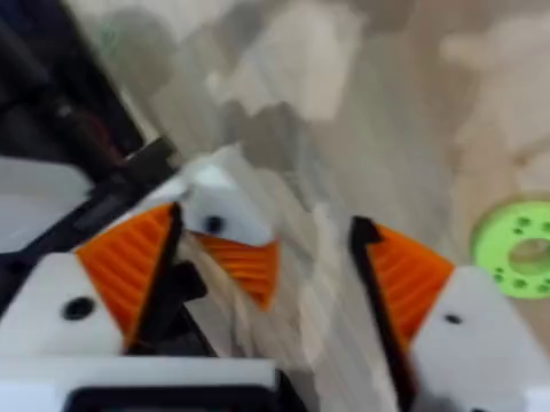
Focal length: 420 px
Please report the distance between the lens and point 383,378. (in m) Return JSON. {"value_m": 0.468}
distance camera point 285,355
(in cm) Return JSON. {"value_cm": 48.4}
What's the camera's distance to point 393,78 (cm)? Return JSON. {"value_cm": 32.9}
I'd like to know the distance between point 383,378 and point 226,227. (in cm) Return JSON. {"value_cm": 33.3}
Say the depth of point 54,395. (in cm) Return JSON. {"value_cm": 11.1}
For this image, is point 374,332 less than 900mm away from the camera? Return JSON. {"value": true}
